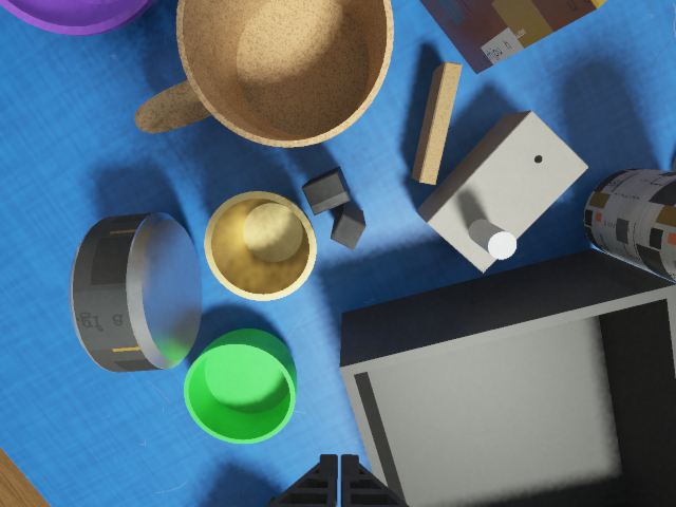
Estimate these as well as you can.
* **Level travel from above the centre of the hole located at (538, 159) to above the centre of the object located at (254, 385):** 22 centimeters
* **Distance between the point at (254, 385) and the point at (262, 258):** 9 centimeters
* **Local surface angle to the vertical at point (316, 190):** 90 deg
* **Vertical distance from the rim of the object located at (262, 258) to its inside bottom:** 4 centimeters
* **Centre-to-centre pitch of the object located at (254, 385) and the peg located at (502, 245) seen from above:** 17 centimeters
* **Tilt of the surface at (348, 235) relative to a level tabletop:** 0 deg
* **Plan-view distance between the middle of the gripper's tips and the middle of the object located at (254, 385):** 7 centimeters
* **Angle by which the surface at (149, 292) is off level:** 90 deg
